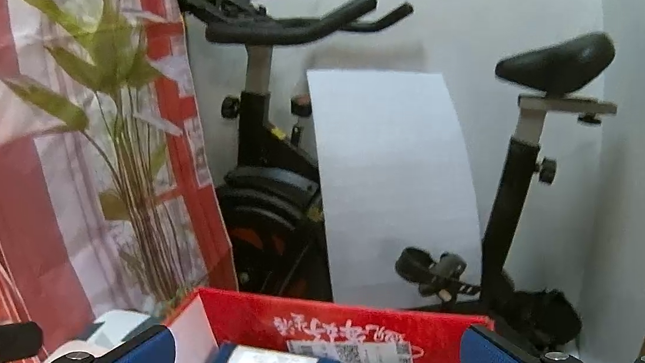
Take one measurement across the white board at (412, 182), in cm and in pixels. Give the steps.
Actual size ≈ 32.9 cm
Edges: (321, 193), (472, 176)
Apparent size = √((472 - 321)² + (193 - 176)²) = 152 px
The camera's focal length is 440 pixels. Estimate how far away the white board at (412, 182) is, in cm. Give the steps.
Distance from the camera = focal length × actual size / apparent size = 440 × 32.9 / 152 = 95.2 cm
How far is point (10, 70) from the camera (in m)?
0.463
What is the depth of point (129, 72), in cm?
68.3
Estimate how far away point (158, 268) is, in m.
0.788
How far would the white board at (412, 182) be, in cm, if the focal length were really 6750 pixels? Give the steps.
Distance from the camera = focal length × actual size / apparent size = 6750 × 32.9 / 152 = 1461.0 cm
